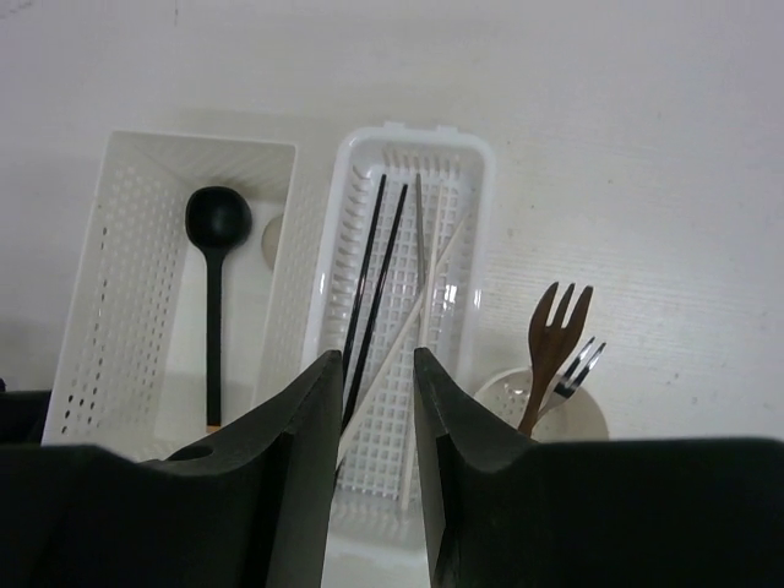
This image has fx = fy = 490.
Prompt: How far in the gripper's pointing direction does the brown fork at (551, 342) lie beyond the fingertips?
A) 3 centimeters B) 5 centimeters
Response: B) 5 centimeters

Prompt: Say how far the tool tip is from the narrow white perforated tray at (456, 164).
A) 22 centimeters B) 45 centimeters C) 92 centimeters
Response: A) 22 centimeters

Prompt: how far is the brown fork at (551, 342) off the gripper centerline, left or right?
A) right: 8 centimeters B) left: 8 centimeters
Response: A) right: 8 centimeters

